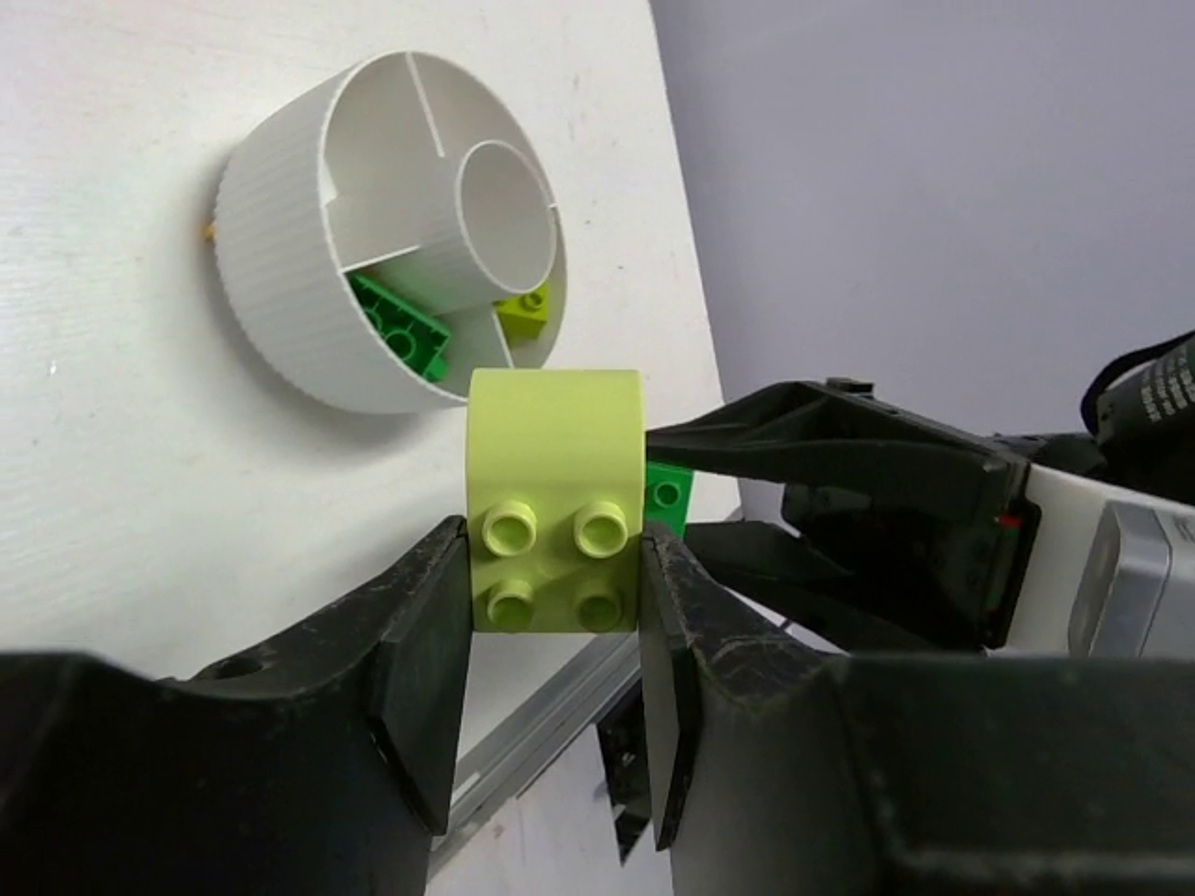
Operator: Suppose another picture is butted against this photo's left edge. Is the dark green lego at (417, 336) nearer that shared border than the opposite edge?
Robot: yes
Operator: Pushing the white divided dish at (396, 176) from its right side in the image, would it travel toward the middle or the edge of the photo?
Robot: the edge
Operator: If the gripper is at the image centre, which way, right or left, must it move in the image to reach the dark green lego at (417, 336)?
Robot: left
